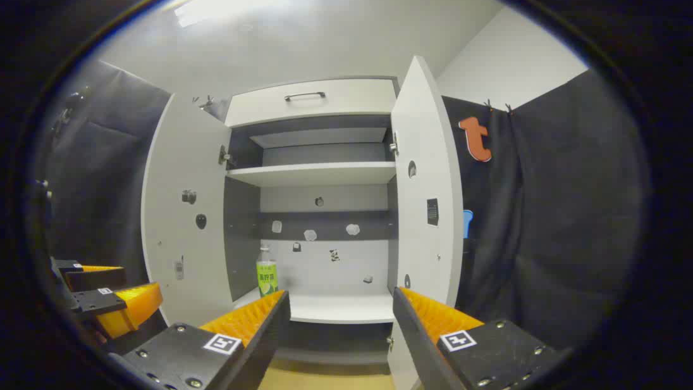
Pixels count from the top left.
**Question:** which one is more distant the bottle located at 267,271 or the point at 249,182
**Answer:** the point at 249,182

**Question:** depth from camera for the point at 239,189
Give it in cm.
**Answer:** 58.8 cm

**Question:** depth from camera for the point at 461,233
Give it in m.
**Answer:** 0.205 m

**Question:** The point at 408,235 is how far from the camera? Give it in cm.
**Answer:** 38.6 cm

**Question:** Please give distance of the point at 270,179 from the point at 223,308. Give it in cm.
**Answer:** 47.2 cm

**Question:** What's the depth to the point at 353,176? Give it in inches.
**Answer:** 23.9 in

